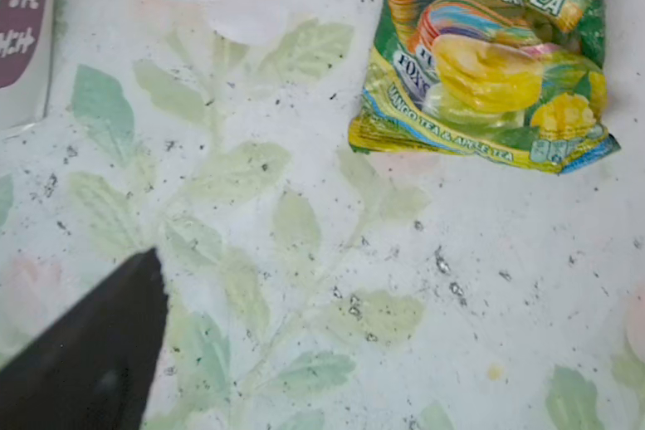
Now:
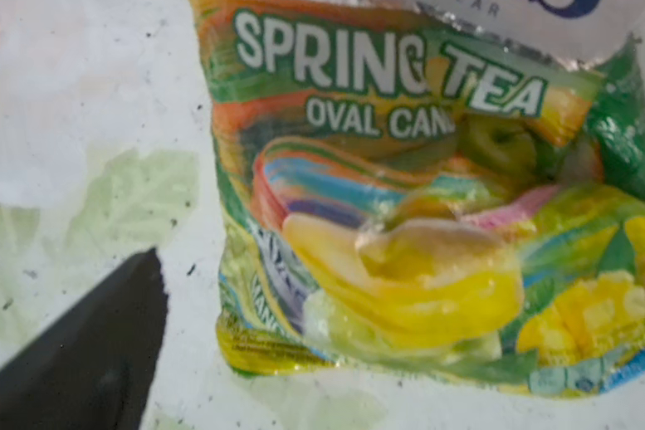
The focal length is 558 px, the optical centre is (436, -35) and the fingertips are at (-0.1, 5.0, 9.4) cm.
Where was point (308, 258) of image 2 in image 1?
[443, 59]
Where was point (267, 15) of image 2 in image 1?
out of view
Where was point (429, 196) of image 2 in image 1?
[508, 35]
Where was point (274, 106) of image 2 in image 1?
out of view
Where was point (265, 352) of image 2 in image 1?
[378, 140]
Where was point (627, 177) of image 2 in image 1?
[592, 56]
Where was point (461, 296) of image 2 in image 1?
[514, 83]
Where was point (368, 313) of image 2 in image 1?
[467, 90]
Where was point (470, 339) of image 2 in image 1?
[511, 112]
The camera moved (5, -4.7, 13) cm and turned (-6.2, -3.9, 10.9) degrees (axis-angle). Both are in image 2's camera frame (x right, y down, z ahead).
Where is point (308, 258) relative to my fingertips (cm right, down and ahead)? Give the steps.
Same point in image 1: (443, 59)
Lens distortion: small
Without the rotation = (443, 59) rotated by (6.2, 3.9, -10.9) degrees = (492, -8)
Shift in y = -8 − 258 = -266 px
Pixels from centre = -8 − (-35) = 27 px
Depth = (focal length × move down − pixels from centre × move ahead) ÷ shift = (558 × (-4.7) − 27 × 13) ÷ (-266) = (-2622.6 − 351) ÷ (-266) = -2973.6 ÷ (-266) = 11.2 cm
Right of the camera ≈ -2.6 cm
Down from the camera ≈ 5.5 cm
Offset = (right, down, depth) − fingertips = (-2.6, 5.5, 11.2) − (-0.1, 5.0, 9.4) = (-2.5, 0.5, 1.8) cm
If I closed now, would that point be between the fingertips? maybe
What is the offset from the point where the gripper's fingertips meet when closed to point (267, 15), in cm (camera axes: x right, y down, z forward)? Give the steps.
Same point in image 1: out of view, so can't triangulate
Estimated depth ≈ 10.8 cm
Right of the camera = (x − centre x) × depth ÷ focal length = (267 − 436) × 10.8 ÷ 558 = -3.3 cm
Down from the camera = (y − centre y) × depth ÷ focal length = (15 − (-35)) × 10.8 ÷ 558 = 1.0 cm
Offset = (right, down, depth) − fingertips = (-3.3, 1.0, 10.8) − (-0.1, 5.0, 9.4) = (-3.2, -4.0, 1.4) cm
If I closed now, would that point be between the fingertips? no
